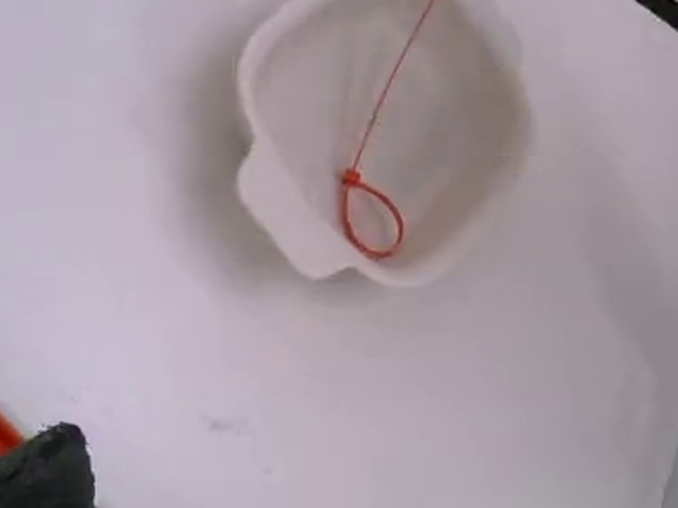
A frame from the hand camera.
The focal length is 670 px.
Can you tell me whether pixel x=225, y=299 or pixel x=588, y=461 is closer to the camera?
pixel x=225, y=299
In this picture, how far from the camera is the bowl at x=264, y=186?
0.269 meters
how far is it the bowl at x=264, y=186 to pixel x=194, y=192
0.044 meters
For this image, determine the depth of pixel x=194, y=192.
0.298 meters
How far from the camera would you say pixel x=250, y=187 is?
0.265 meters
